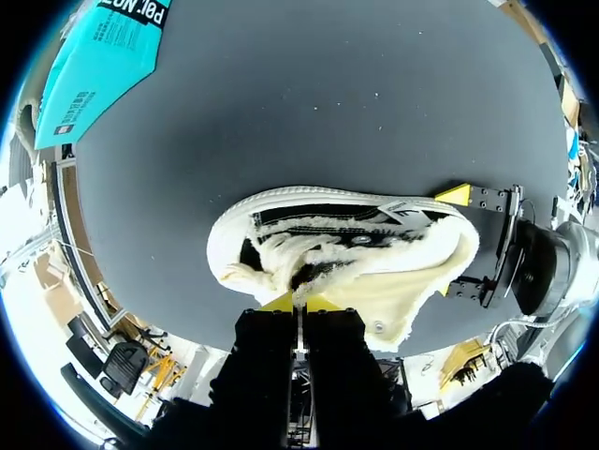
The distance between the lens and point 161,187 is 203 mm.
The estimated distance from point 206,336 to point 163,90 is 389 mm.
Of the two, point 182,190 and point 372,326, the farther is point 182,190.
